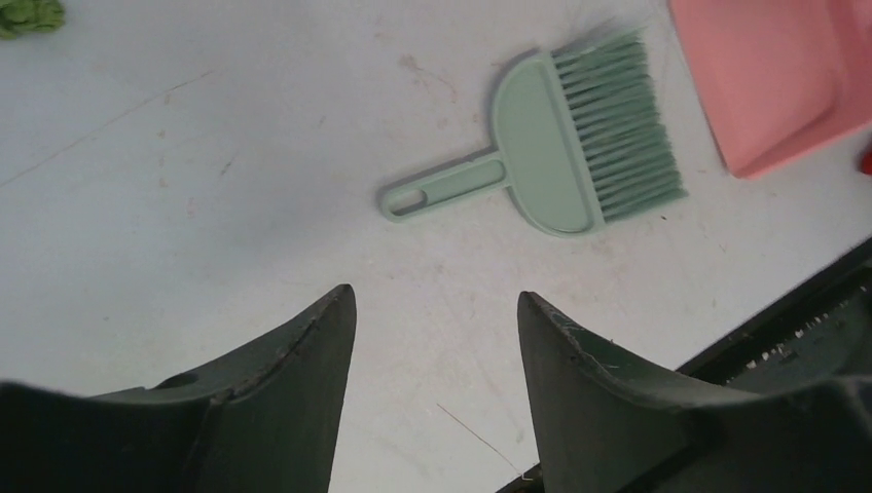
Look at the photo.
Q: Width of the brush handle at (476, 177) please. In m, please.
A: 0.021 meters
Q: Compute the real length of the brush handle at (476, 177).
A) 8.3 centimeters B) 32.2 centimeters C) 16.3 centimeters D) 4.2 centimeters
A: A
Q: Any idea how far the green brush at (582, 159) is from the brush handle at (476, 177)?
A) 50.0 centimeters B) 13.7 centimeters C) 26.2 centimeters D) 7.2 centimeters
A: D
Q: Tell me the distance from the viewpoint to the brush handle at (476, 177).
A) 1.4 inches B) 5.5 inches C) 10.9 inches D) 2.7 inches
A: C
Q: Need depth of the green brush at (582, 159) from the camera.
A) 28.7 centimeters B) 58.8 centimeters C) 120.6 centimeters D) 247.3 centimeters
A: A
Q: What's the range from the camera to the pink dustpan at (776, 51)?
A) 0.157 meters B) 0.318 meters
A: B
